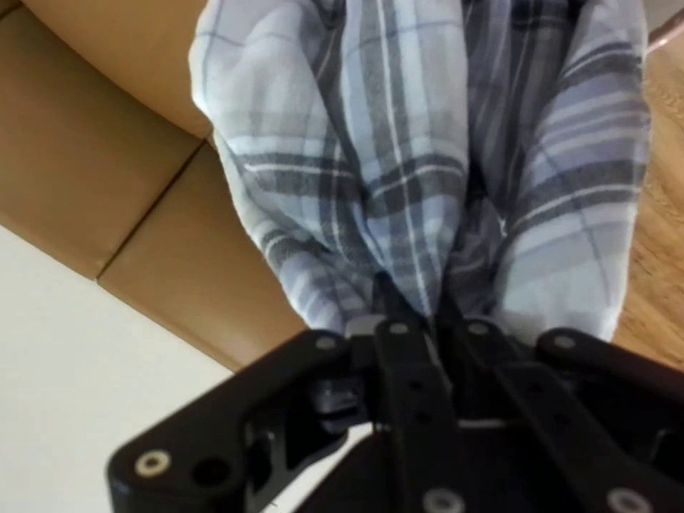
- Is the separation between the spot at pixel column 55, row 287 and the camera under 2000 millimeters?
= Yes.
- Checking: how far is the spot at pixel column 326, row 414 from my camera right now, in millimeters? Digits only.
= 122
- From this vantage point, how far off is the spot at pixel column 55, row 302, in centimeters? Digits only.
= 135.6
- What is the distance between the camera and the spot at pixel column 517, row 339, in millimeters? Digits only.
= 141
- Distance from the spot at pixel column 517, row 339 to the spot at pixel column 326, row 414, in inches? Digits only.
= 2.2
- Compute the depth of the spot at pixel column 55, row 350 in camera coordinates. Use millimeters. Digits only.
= 1354
